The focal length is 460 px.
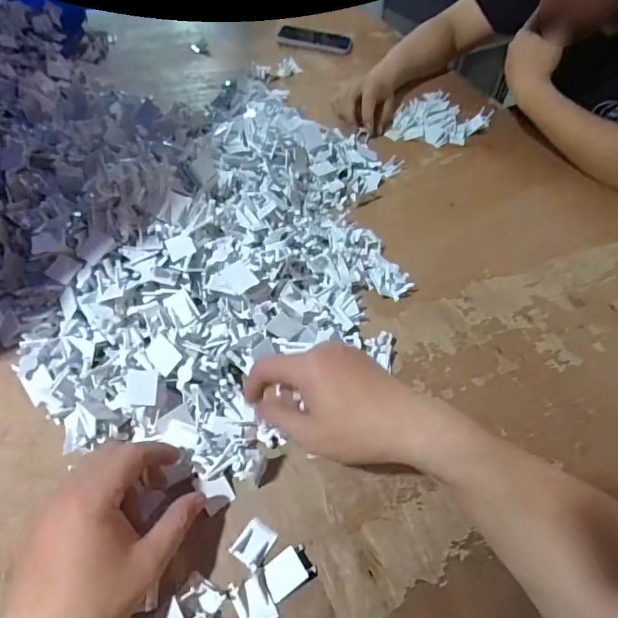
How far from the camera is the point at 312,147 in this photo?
0.598m

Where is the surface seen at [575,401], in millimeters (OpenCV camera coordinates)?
(256, 89, 442)

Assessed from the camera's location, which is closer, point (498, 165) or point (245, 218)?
point (245, 218)

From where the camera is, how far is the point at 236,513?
356 millimetres

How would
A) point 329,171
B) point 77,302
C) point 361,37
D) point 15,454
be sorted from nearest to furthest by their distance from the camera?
point 15,454 → point 77,302 → point 329,171 → point 361,37

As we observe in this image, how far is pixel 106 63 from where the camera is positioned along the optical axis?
0.780 meters

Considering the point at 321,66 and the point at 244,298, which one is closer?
the point at 244,298

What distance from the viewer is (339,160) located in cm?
62.1

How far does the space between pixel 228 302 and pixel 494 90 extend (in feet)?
2.298

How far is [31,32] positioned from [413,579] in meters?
0.951

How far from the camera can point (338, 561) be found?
340 mm

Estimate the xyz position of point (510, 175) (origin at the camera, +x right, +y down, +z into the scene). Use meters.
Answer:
(0.308, -0.205, 0.706)

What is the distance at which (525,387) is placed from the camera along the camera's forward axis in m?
0.448

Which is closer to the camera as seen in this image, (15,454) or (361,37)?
(15,454)

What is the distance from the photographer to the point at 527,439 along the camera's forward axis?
1.340 feet

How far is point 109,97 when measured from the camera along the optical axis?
0.624 m

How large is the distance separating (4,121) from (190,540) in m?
0.534

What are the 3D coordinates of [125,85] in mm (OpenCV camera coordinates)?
(-296, -361, 743)

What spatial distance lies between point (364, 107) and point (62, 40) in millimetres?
509

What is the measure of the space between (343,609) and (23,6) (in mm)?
981

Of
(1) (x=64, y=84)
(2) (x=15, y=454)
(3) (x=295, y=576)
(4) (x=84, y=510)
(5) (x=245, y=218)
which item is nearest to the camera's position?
(4) (x=84, y=510)

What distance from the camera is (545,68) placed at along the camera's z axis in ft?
2.249

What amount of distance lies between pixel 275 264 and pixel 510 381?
256 mm
